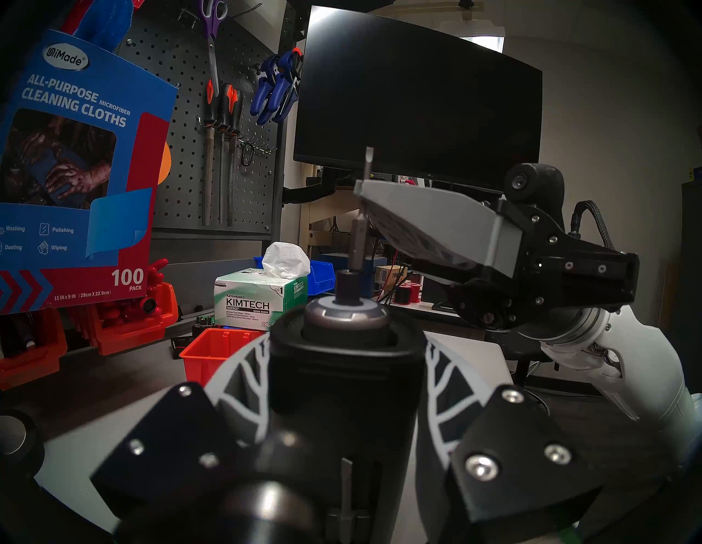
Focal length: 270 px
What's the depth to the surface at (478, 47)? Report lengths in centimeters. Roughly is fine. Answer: 54
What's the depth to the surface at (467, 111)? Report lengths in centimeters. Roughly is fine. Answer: 57
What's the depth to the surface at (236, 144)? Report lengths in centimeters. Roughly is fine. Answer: 58
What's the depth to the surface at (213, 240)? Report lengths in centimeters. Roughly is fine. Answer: 62
